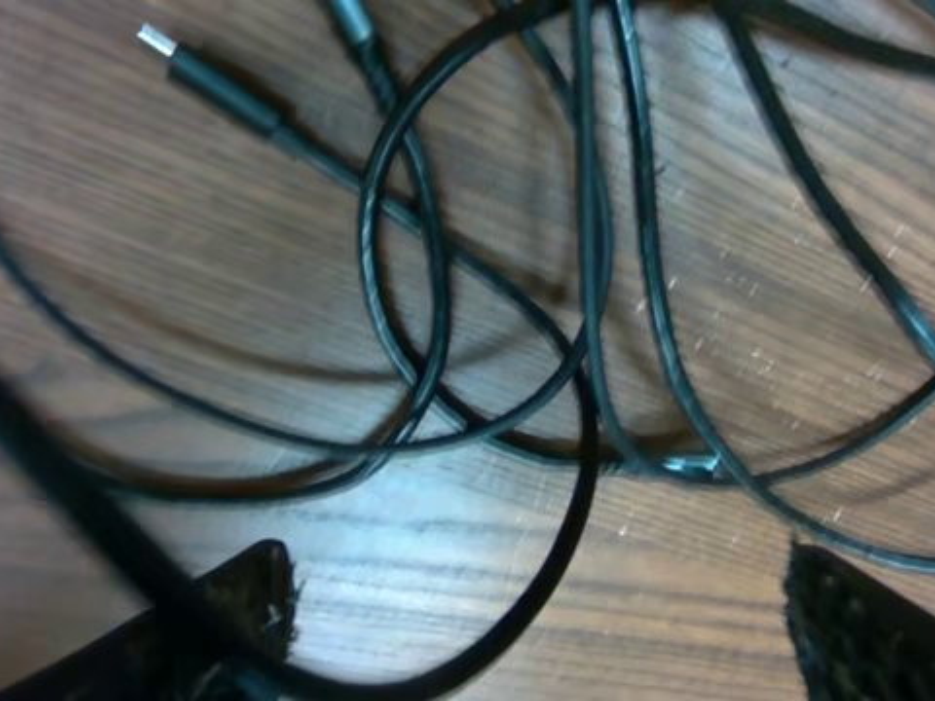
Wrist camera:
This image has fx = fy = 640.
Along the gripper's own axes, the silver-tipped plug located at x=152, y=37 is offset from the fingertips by 0.087 m to the left, 0.074 m up and 0.084 m forward.
